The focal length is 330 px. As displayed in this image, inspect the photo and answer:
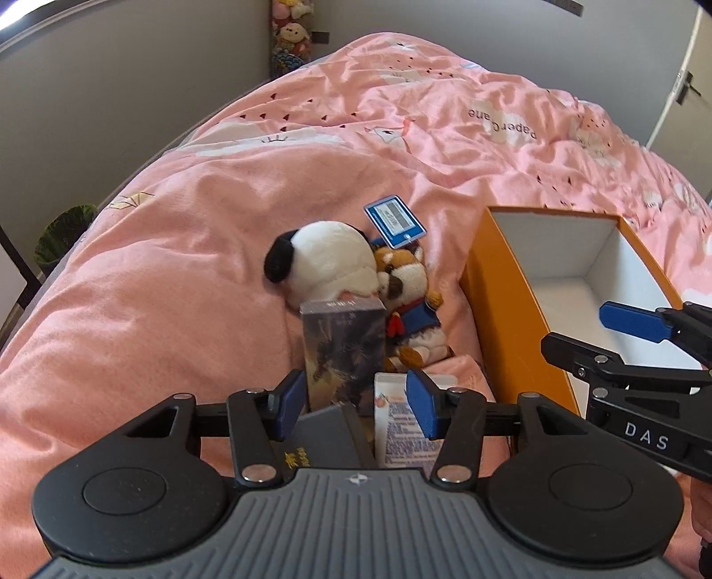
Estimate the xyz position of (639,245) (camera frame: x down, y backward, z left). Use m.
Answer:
(-0.065, -0.294, -0.346)

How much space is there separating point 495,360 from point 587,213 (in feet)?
0.729

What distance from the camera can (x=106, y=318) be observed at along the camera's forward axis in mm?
161

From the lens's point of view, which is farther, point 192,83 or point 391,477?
point 192,83

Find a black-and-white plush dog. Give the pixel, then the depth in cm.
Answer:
[324, 267], 25.2 cm

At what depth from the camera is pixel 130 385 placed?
0.488ft

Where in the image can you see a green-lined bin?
[62, 235]

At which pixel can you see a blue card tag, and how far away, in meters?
(395,221), 0.317 meters

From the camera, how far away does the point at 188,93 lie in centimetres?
126.2

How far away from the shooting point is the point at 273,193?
1.023 ft

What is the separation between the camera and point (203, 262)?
0.231m

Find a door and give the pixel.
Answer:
(685, 89)

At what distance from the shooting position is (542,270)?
39.2 centimetres

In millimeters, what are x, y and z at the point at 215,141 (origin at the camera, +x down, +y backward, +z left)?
(-229, -418, 209)

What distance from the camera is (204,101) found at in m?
1.418

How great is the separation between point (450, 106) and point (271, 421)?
0.695 metres

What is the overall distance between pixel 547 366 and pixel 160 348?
0.856ft

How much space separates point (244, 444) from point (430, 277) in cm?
29.7

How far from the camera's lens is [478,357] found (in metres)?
0.323

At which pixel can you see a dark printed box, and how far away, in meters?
(342, 351), 0.231 meters

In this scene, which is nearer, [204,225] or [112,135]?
[204,225]

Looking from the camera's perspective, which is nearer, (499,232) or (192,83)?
(499,232)

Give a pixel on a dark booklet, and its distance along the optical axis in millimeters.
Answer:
(324,437), 180 millimeters
